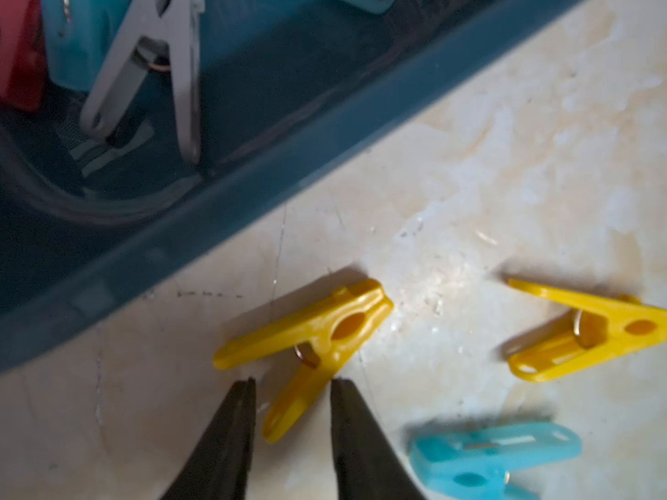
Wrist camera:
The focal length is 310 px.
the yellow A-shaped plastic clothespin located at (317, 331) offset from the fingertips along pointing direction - 7 millimetres
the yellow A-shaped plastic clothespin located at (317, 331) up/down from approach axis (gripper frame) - up 18 millimetres
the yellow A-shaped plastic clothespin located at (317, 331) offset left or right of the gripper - right 8 millimetres
